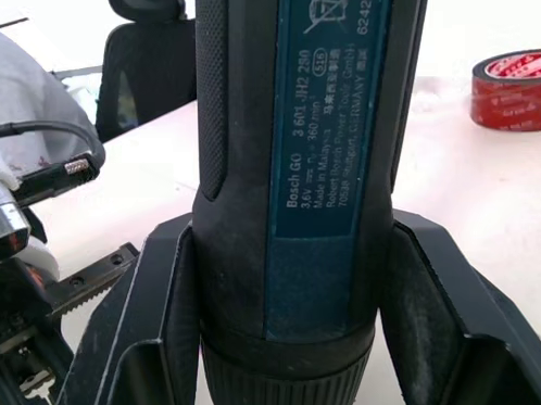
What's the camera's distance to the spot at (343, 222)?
2.8in
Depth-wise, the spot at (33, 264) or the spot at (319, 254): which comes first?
the spot at (319, 254)
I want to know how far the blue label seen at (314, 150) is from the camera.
2.6in
